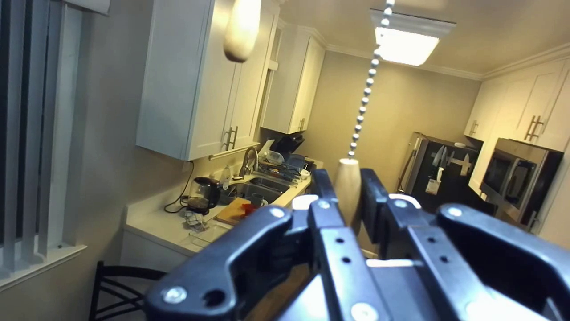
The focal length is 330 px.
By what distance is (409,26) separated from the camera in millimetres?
2076

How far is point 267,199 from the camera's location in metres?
2.95

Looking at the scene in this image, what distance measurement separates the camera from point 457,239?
4.57 inches

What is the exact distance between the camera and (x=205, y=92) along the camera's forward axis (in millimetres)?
1679

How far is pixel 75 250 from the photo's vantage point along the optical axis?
1.56 m

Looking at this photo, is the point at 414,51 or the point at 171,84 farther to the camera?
the point at 414,51

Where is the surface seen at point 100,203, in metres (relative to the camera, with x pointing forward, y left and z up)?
(1.656, 0.943, -0.216)

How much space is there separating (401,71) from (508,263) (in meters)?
4.13

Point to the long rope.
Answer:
(367, 91)

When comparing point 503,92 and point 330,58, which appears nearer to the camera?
point 503,92

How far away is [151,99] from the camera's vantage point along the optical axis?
1695 mm

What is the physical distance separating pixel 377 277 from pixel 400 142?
4.15 meters

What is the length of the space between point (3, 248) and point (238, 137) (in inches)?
52.88

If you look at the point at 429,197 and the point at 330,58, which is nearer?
the point at 429,197

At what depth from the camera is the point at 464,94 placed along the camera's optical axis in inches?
146.42

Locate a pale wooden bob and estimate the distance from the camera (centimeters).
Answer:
(347, 187), 15.6 centimeters

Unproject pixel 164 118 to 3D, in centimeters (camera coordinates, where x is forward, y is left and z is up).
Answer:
(169.9, 63.9, 22.3)

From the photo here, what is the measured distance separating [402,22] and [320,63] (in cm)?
193.2

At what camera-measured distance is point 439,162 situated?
10.356ft
